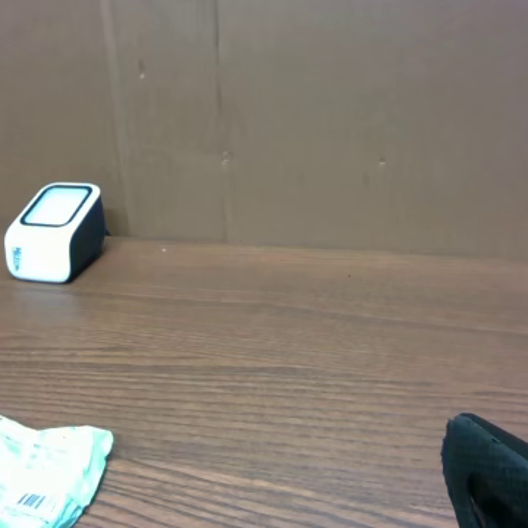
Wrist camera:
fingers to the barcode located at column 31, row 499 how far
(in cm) 23.9
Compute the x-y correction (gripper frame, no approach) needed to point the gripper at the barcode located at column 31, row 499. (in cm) left 11.1 and down 17.3
